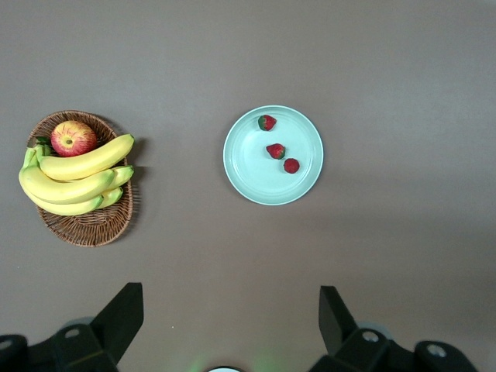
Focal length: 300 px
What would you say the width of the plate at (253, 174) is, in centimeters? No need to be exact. about 20 centimeters
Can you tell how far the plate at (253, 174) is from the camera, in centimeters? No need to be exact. about 63 centimeters
